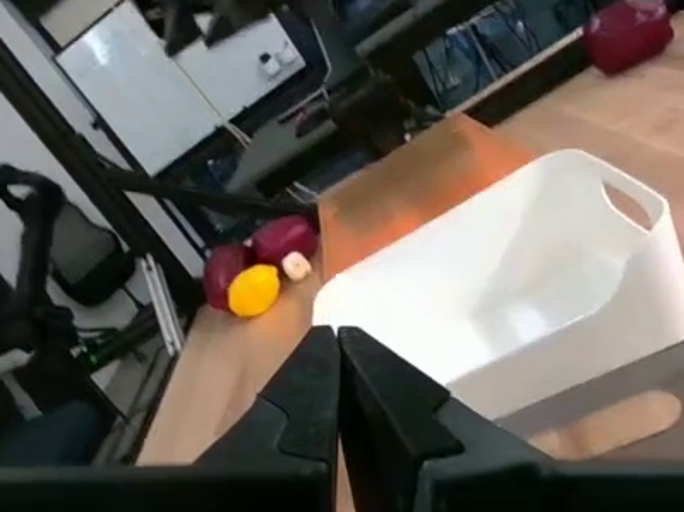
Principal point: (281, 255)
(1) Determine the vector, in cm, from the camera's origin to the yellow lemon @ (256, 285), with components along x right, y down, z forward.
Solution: -4.6, 3.6, 66.9
